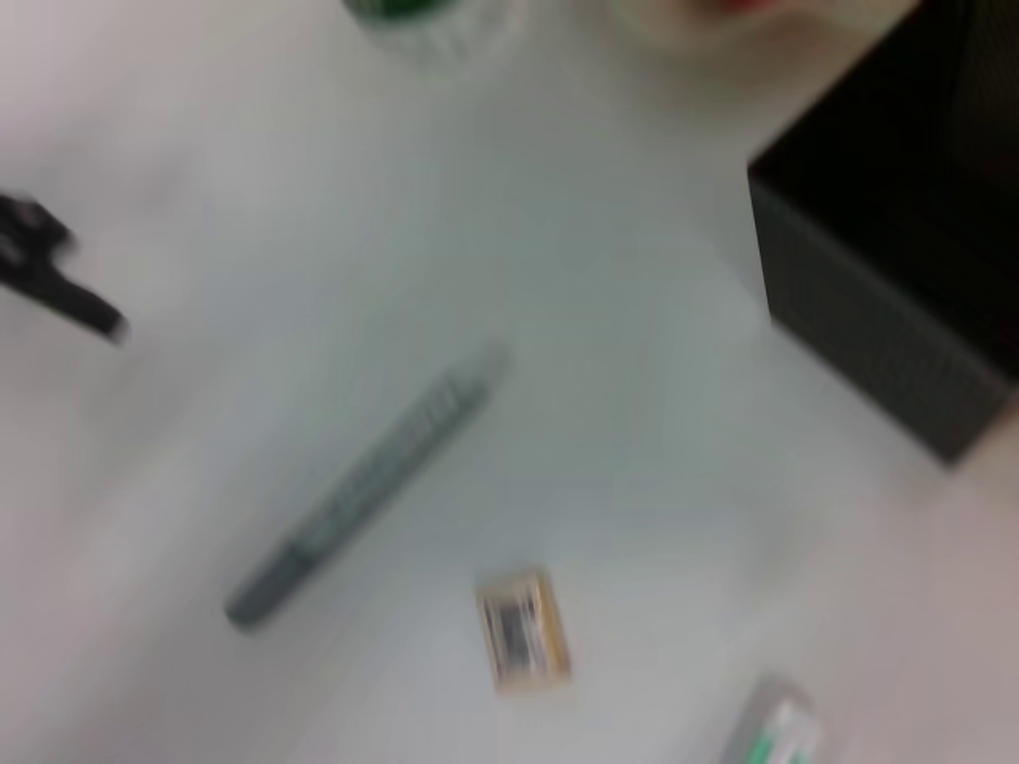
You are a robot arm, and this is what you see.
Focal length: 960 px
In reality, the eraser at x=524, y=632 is 1 inch wide.
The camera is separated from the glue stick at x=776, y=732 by 11 inches.
